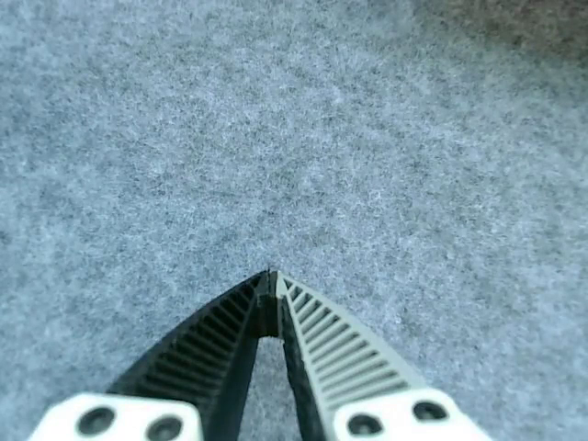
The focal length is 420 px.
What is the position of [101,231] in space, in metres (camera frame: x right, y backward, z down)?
(-0.055, -0.125, 0.005)

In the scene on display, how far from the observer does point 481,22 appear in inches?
5.28

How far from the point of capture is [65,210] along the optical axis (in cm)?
12.5

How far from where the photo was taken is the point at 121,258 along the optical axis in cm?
12.4

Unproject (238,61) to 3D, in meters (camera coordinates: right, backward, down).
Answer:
(-0.015, -0.130, -0.048)

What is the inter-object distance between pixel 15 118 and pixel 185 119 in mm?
51

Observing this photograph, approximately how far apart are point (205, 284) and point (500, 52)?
11.8 centimetres

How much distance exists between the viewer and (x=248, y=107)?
129 millimetres

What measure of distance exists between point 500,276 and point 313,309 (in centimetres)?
6.3

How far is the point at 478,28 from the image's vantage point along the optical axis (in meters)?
0.134

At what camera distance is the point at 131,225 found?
0.410ft

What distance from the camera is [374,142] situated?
13.0 cm

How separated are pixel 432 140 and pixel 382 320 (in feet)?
0.191

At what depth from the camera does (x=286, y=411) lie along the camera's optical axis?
0.403 feet

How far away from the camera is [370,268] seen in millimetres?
128

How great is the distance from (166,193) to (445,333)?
95mm

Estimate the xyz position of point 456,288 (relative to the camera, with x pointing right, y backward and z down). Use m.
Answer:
(0.052, -0.128, 0.022)

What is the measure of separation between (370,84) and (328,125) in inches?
0.74
